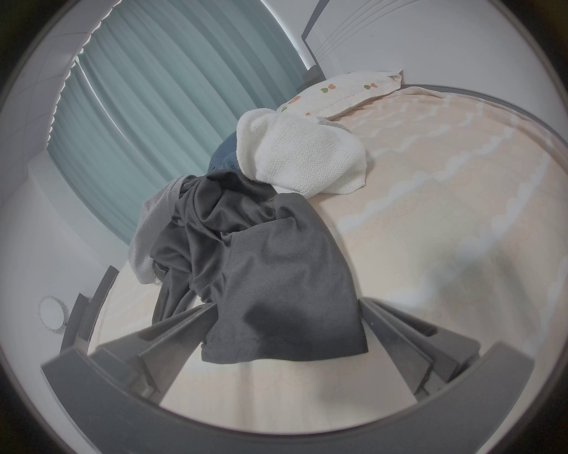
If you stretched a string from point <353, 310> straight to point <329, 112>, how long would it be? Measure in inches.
Approximately 17.9 inches.
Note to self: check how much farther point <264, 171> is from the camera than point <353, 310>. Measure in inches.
Approximately 4.0 inches.
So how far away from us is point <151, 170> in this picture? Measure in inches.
Approximately 48.8 inches.
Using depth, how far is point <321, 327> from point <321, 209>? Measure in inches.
Approximately 4.4 inches.
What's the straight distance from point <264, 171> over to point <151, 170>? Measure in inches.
Approximately 71.1 inches.
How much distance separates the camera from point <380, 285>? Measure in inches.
Approximately 3.2 inches.
